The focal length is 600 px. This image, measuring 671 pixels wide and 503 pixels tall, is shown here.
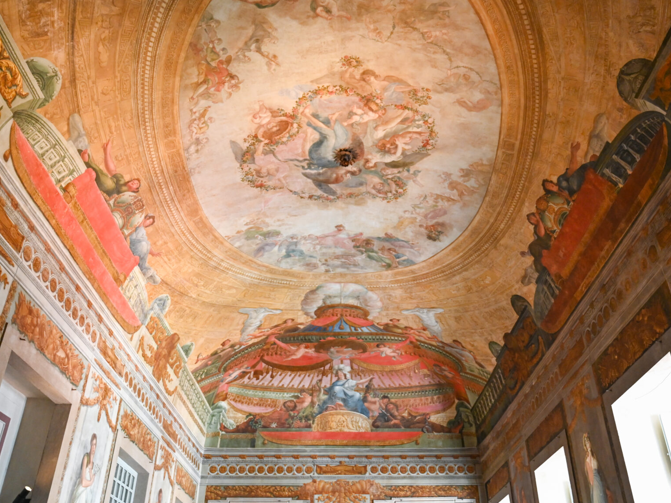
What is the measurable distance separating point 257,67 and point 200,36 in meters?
0.88

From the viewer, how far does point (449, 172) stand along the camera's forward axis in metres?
9.62

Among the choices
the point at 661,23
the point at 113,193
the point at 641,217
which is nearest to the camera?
the point at 661,23

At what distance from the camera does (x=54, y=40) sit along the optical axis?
21.8 feet

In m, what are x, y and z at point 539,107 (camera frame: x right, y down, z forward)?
(2.72, -1.92, 7.95)

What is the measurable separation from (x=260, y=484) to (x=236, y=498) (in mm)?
649

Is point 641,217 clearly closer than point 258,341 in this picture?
Yes

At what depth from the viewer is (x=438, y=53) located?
7948 millimetres

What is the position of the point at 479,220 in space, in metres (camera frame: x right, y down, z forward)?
(2.49, -0.53, 10.30)

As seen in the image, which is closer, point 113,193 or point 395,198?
point 113,193

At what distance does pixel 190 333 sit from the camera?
1279 centimetres

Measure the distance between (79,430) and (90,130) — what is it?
4063mm

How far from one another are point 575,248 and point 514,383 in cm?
469

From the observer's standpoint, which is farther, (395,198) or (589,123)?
(395,198)

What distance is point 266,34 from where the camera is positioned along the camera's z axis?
7764 mm

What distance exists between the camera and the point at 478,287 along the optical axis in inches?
467

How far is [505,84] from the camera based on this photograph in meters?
7.99

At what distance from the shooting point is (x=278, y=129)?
9022mm

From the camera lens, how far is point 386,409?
634 inches

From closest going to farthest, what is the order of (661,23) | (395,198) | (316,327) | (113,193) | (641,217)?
1. (661,23)
2. (641,217)
3. (113,193)
4. (395,198)
5. (316,327)

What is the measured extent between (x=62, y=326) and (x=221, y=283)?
4.18 metres

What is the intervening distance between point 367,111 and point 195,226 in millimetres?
3594

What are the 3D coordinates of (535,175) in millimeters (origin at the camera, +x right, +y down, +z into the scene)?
(2977, -1137, 8850)
